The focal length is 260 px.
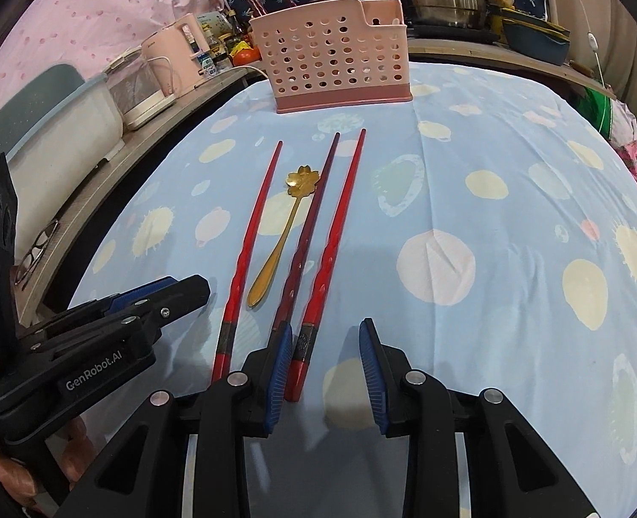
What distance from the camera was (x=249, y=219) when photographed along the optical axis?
19.6cm

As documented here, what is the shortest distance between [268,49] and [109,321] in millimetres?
332

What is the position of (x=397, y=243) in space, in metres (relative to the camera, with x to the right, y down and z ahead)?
(0.046, -0.009, 0.151)

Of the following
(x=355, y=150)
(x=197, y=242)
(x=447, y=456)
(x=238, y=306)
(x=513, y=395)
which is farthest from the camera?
(x=355, y=150)

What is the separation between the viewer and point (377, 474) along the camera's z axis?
0.08 m

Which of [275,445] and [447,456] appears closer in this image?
[447,456]

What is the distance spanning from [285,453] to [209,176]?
0.26m

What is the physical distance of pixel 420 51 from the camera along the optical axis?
0.45 metres

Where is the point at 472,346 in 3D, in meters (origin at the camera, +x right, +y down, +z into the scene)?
(0.073, 0.041, 0.105)

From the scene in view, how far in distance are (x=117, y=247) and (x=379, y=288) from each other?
0.28 meters

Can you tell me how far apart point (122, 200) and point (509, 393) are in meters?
0.51

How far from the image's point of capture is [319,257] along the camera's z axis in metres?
0.16

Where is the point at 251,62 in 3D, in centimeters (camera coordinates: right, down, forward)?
(-23.2, -66.3, 68.6)

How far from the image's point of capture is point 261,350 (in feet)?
0.31

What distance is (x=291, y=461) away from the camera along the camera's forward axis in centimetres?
9.3

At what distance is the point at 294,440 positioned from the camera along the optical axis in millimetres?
99

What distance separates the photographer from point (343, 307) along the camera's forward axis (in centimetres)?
13.5

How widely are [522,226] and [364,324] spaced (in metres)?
0.12

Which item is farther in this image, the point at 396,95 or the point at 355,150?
the point at 396,95

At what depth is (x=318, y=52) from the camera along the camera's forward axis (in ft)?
0.80

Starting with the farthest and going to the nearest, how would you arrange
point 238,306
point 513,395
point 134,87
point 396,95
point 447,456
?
point 134,87, point 396,95, point 238,306, point 513,395, point 447,456

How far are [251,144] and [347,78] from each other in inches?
5.61
